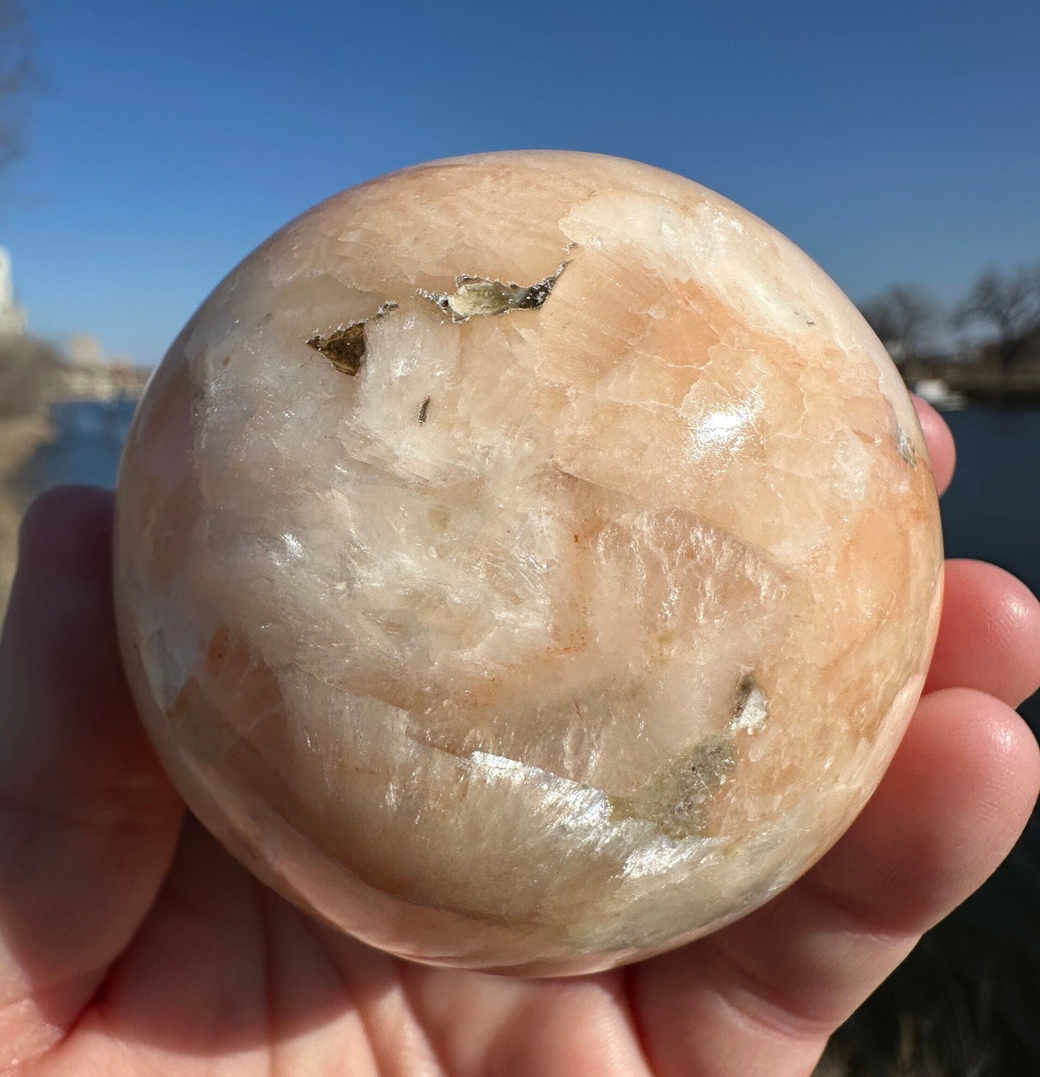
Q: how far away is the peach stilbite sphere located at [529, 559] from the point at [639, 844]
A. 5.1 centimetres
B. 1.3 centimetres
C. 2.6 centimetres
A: C
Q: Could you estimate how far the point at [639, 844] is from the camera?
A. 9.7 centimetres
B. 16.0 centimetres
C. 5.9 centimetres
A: A
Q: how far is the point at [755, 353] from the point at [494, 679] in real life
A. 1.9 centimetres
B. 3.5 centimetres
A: B
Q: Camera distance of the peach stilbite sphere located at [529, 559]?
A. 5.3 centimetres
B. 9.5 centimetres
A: B
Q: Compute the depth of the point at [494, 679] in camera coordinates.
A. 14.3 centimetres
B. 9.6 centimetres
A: B
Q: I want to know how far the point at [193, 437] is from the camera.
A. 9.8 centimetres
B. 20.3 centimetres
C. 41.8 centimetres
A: A
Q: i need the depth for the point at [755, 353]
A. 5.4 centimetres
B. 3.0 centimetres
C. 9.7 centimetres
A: C
